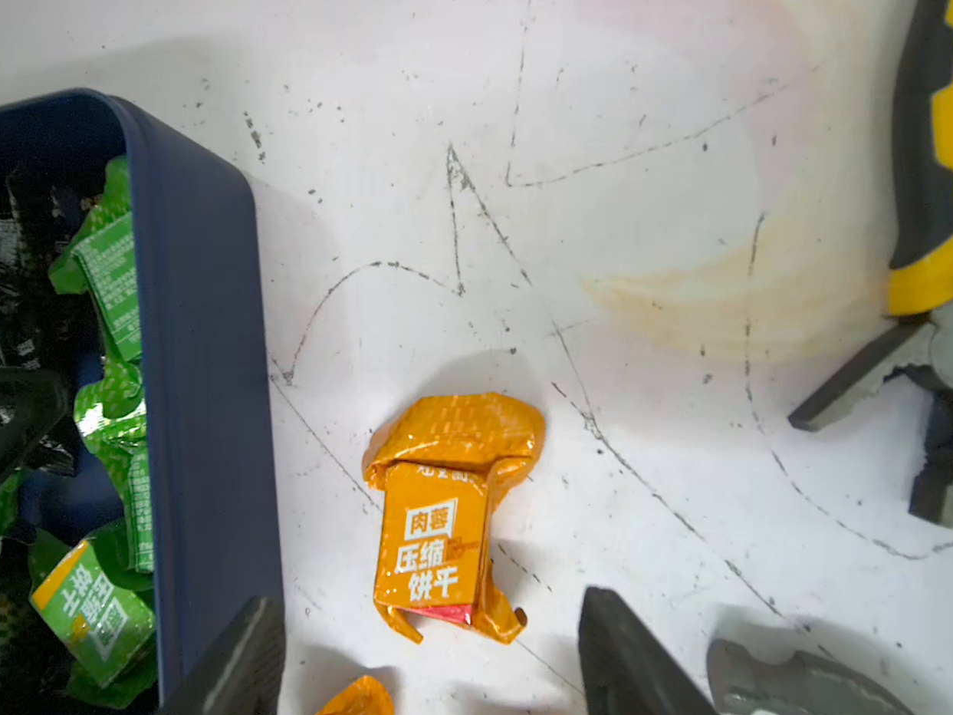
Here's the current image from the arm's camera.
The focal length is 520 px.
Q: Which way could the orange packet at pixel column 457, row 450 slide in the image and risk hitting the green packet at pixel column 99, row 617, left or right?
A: left
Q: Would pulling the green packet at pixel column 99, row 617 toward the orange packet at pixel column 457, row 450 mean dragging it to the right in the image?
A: yes
